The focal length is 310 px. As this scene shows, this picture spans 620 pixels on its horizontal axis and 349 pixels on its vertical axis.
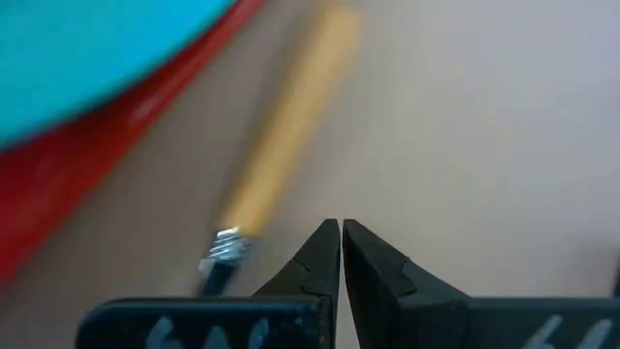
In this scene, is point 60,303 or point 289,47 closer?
point 60,303

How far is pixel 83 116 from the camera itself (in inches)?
3.64

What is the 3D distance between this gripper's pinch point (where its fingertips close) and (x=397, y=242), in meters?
0.050

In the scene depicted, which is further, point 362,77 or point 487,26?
point 487,26

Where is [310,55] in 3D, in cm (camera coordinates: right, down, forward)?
(-0.1, -5.0, 12.8)

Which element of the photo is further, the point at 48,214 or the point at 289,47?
the point at 289,47

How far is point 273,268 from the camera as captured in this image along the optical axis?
0.122 metres

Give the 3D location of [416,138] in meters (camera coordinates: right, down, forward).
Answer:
(0.051, -0.020, 0.154)

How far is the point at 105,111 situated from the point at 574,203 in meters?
0.272

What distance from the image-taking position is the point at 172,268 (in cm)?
10.5

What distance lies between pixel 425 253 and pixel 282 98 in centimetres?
10.1

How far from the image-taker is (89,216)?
9.4cm

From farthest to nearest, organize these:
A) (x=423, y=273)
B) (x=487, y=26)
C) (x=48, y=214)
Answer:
1. (x=487, y=26)
2. (x=48, y=214)
3. (x=423, y=273)

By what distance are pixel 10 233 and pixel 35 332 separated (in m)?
0.030

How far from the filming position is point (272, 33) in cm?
12.3

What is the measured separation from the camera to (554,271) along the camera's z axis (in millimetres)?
199

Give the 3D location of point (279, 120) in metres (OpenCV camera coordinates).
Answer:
(-0.013, -0.022, 0.122)

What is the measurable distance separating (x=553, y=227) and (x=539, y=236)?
1.7 cm

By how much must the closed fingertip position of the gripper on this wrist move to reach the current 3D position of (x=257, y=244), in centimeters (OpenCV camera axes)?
(-3.1, 0.6, 1.0)

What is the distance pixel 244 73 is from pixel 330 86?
37 mm

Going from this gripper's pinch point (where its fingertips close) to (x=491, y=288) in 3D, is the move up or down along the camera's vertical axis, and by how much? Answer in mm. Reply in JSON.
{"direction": "down", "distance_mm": 43}

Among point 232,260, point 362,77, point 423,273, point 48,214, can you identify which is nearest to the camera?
point 423,273

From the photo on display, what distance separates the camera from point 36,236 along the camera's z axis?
8.7cm

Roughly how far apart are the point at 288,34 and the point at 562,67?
193mm

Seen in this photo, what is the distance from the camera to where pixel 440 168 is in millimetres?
161

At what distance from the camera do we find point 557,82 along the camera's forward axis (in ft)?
0.668

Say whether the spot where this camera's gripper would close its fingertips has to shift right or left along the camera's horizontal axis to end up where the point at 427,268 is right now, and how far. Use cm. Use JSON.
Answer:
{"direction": "right", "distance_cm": 4.7}
